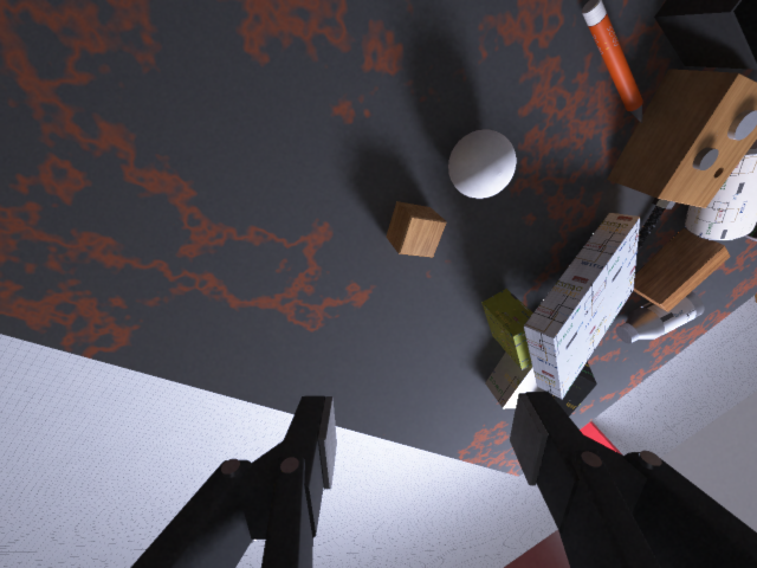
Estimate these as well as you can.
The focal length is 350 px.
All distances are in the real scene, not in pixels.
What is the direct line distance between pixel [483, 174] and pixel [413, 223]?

6.9 cm

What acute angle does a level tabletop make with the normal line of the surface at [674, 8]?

0°

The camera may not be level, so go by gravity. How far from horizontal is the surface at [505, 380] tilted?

90°

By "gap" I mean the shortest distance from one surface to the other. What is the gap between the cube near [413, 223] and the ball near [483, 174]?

2.8 cm

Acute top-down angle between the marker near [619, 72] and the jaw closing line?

42°

